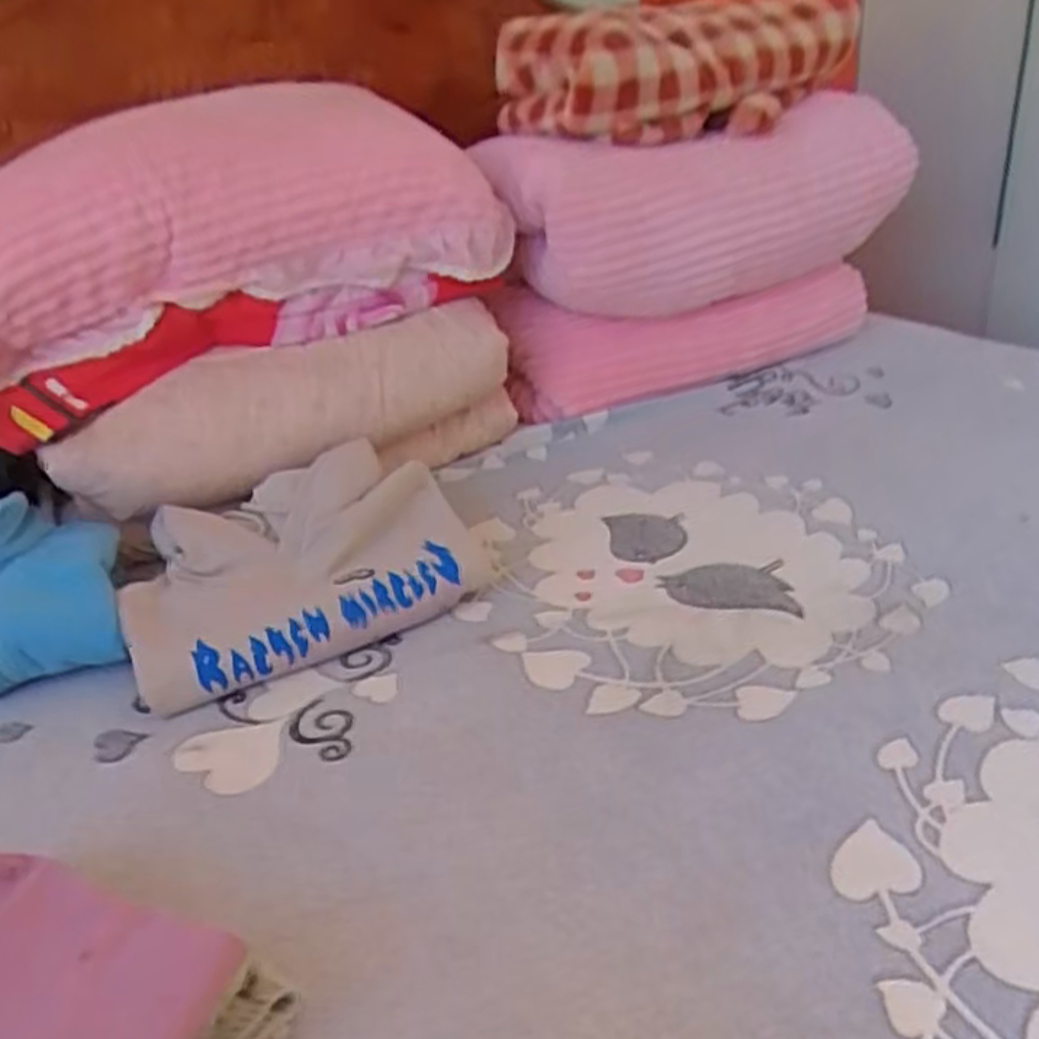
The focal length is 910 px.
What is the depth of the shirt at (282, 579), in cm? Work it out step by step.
Endpoints: (122, 636), (457, 514)
True size ≈ 38.0 cm
Apparent size = sqrt((457 - 122)^2 + (636 - 514)^2) = 357 px
Depth = focal length * true size / apparent size = 910 * 38.0 / 357 = 96.9 cm
